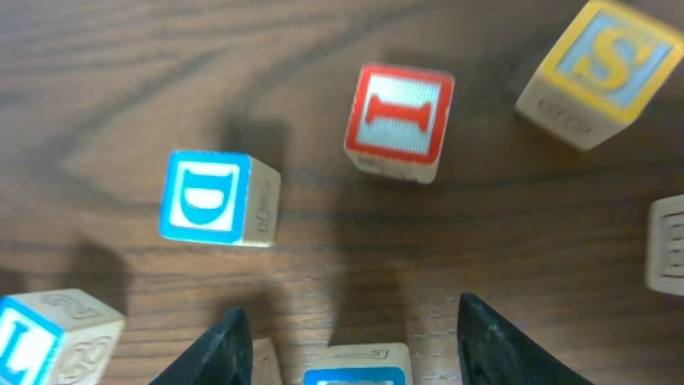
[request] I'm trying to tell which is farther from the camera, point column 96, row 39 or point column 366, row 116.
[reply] point column 96, row 39
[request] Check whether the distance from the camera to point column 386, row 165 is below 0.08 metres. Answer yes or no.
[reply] No.
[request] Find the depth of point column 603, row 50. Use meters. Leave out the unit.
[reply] 0.114
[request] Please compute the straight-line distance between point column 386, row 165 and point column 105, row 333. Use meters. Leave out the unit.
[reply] 0.126
